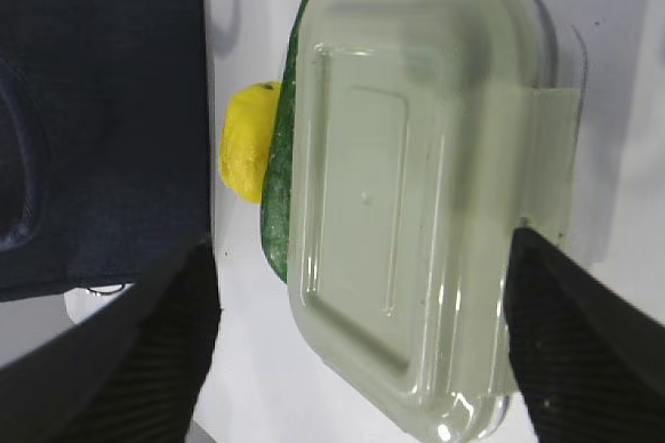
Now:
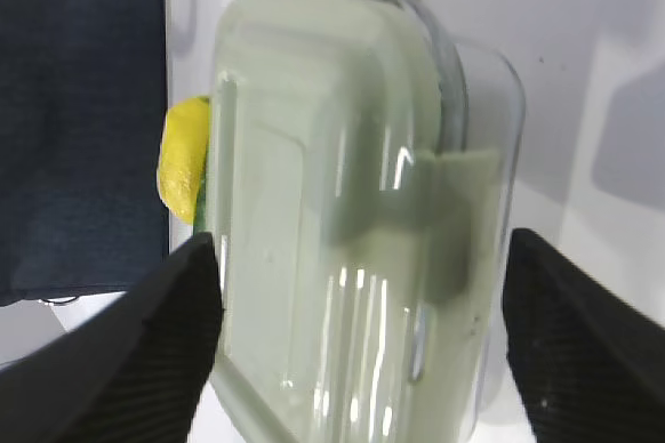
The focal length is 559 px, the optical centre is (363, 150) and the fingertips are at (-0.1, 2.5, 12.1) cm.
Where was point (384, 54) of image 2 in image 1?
[488, 12]
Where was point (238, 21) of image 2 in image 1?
[330, 1]
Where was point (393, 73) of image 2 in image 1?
[497, 27]
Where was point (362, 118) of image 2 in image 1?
[467, 67]
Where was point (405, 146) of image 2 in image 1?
[509, 85]
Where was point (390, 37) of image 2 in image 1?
out of view
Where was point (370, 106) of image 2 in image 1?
[475, 57]
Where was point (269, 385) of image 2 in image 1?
[368, 311]
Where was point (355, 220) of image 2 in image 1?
[461, 152]
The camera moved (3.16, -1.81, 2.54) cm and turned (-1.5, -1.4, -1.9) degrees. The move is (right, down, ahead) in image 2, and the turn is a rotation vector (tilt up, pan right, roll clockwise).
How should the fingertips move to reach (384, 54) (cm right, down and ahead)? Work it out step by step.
Same point in image 1: (488, 12)
Lens distortion: small
Without the rotation = (488, 12) rotated by (1.5, 1.4, 1.9) degrees = (508, 0)
Parallax in x = 508 − 384 = 124 px
Pixels from centre = 508 − 363 = 145 px
Depth = (focal length × move right − pixels from centre × move ahead) / parallax = (559 × 3.16 − 145 × 2.54) / 124 = (1766.44 − 368.3) / 124 = 1398.14 / 124 = 11.3 cm
Right of the camera = (x − centre x) × depth / focal length = (384 − 363) × 11.3 / 559 = 0.4 cm
Down from the camera = (y − centre y) × depth / focal length = (54 − 150) × 11.3 / 559 = -1.9 cm
Offset = (right, down, depth) − fingertips = (0.4, -1.9, 11.3) − (-0.1, 2.5, 12.1) = (0.5, -4.4, -0.8) cm
Would closing now pinch that exact spot? no
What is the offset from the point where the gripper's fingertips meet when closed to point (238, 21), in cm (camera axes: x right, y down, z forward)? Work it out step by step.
Same point in image 1: (330, 1)
Lens distortion: small
Without the rotation = (330, 1) rotated by (1.5, 1.4, 1.9) degrees = (349, -15)
Parallax in x = 349 − 238 = 111 px
Pixels from centre = 349 − 363 = -14 px
Depth = (focal length × move right − pixels from centre × move ahead) / parallax = (559 × 3.16 − (-14) × 2.54) / 111 = (1766.44 − (-35.56)) / 111 = 1802 / 111 = 16.2 cm
Right of the camera = (x − centre x) × depth / focal length = (238 − 363) × 16.2 / 559 = -3.6 cm
Down from the camera = (y − centre y) × depth / focal length = (21 − 150) × 16.2 / 559 = -3.7 cm
Offset = (right, down, depth) − fingertips = (-3.6, -3.7, 16.2) − (-0.1, 2.5, 12.1) = (-3.5, -6.2, 4.1) cm
Would closing now pinch that exact spot? no
